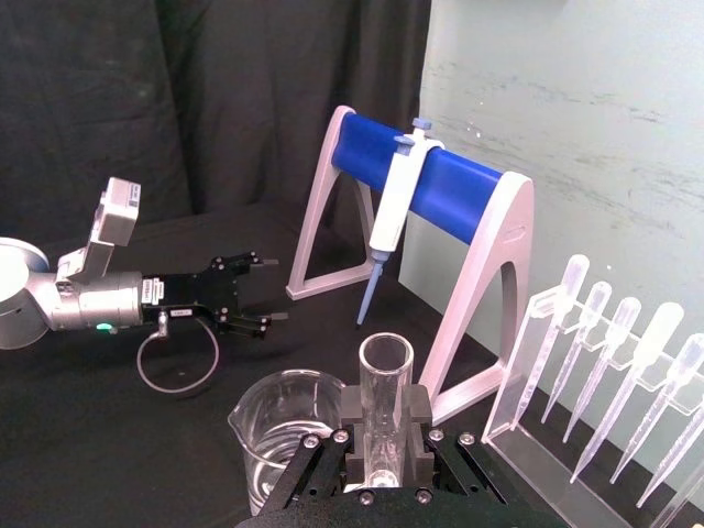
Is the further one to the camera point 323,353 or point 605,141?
point 605,141

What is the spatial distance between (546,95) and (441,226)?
453 mm

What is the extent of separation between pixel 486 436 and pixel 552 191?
485mm

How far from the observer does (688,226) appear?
606mm

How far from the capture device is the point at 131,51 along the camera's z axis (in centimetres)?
67.6

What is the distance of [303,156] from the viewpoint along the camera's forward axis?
92.9 cm

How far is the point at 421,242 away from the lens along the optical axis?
1.087 metres

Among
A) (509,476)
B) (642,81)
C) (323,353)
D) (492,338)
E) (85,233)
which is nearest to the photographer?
(509,476)

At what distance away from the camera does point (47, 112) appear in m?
0.666

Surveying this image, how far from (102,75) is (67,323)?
455 mm

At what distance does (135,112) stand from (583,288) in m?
0.829

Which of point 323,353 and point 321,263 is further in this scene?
point 321,263

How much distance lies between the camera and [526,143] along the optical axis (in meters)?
0.774

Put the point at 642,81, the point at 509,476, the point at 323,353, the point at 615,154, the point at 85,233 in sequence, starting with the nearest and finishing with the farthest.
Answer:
the point at 509,476 < the point at 323,353 < the point at 642,81 < the point at 615,154 < the point at 85,233

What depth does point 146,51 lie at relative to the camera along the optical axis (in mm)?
686

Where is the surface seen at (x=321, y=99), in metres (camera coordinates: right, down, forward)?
(-0.059, -0.335, 0.874)

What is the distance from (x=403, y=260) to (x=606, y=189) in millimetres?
562

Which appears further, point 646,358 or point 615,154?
point 615,154

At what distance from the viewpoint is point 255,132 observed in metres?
0.858

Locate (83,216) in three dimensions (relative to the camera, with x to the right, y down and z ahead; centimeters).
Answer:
(-47.8, -8.7, 76.7)

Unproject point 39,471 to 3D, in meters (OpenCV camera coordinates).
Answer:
(-0.290, 0.192, 0.399)

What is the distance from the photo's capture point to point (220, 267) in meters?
0.491

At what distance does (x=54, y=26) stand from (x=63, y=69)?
57 mm
